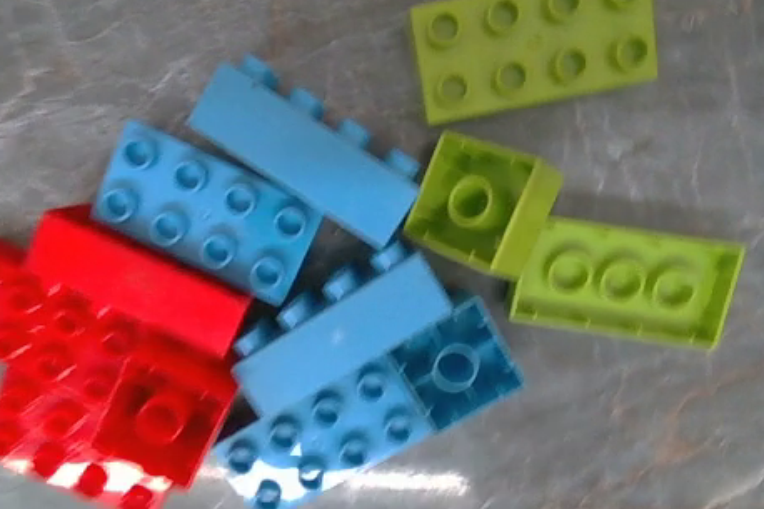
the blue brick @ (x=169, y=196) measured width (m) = 0.031
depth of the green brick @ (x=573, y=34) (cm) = 17.6
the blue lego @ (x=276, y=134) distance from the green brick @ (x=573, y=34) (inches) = 3.4
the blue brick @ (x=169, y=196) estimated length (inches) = 2.5
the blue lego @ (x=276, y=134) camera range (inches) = 6.9
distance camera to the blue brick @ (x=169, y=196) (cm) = 19.2
